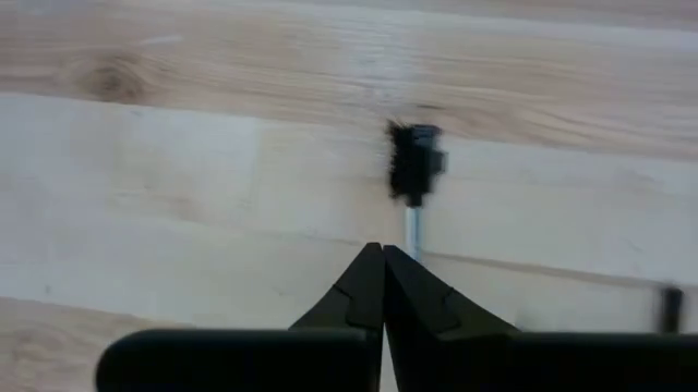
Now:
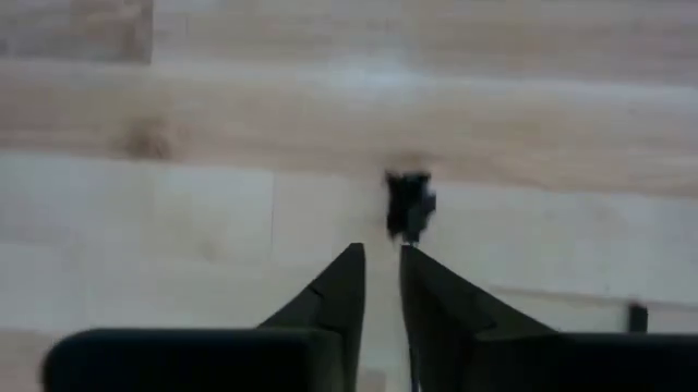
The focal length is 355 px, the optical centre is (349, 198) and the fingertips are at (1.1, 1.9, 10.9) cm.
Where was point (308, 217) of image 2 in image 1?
[297, 174]
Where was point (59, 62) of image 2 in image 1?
out of view
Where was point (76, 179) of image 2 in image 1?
[36, 121]
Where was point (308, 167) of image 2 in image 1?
[299, 116]
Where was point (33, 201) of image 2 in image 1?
out of view
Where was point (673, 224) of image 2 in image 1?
out of view
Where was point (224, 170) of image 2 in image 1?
[204, 117]
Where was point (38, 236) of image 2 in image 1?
out of view
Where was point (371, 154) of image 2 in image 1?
[371, 103]
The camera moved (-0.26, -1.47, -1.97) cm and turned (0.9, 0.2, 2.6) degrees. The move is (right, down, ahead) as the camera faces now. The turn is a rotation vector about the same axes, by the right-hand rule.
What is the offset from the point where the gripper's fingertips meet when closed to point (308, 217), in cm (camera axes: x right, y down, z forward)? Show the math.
Match in image 1: (297, 174)
Lens distortion: small
Corrected for the turn = (297, 174) rotated by (-0.9, -0.2, -2.6) degrees = (295, 182)
Disparity in y = 182 - 217 = -35 px
Pixels from centre = 182 - 198 = -16 px
Depth = (focal length * move down - pixels from centre * move ahead) / disparity = (355 * (-1.47) - (-16) * (-1.97)) / (-35) = (-521.85 - 31.52) / (-35) = -553.37 / (-35) = 15.8 cm
Right of the camera = (x - centre x) * depth / focal length = (308 - 349) * 15.8 / 355 = -1.8 cm
Down from the camera = (y - centre y) * depth / focal length = (217 - 198) * 15.8 / 355 = 0.8 cm
Offset = (right, down, depth) - fingertips = (-1.8, 0.8, 15.8) - (1.1, 1.9, 10.9) = (-2.9, -1.1, 4.9) cm
Would closing now pinch that exact spot? no
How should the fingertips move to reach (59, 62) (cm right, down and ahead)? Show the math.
Match in image 1: out of view, so can't triangulate
Depth by eye ~ 16.2 cm
Right of the camera ~ -13.4 cm
Down from the camera ~ -6.3 cm
Offset = (right, down, depth) - fingertips = (-13.4, -6.3, 16.2) - (1.1, 1.9, 10.9) = (-14.5, -8.2, 5.3) cm
Would closing now pinch that exact spot? no
